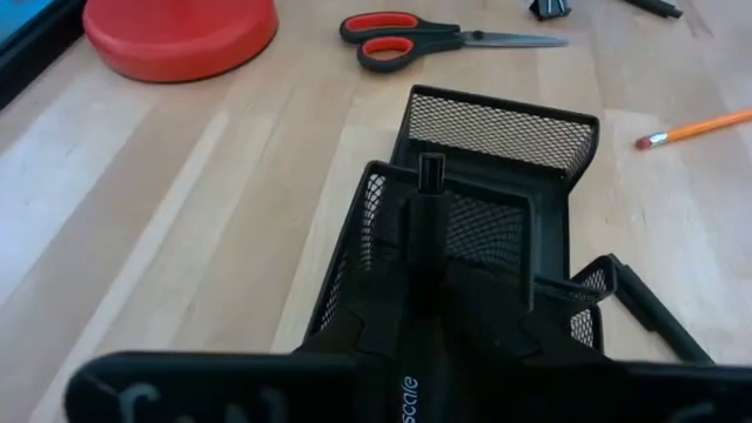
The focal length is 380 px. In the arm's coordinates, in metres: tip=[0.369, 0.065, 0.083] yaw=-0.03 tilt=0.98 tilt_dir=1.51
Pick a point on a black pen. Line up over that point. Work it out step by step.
Black pen: at (425, 217)
Going straight down, the gripper lands at: (414, 282)
Error right in the picture ≈ 0.001 m
Error up in the picture ≈ 0.007 m
Picture right, in the arm's axes = (cos(yaw), sin(yaw)) = (cos(-0.03), sin(-0.03)) = (1.000, -0.030)
Picture up, in the arm's axes = (-sin(yaw), cos(yaw)) = (0.030, 1.000)
Move = error right × picture right + error up × picture up = 0.001 × (1.000, -0.030) + 0.007 × (0.030, 1.000) = (0.001, 0.007) m
Goal = tip + move = (0.369, 0.065) + (0.001, 0.007) = (0.370, 0.072) m
Length of the move = √(0.001² + 0.007²) = 0.007 m
Lined up before moving (within 0.02 m)? 0.007 < 0.02, so yes
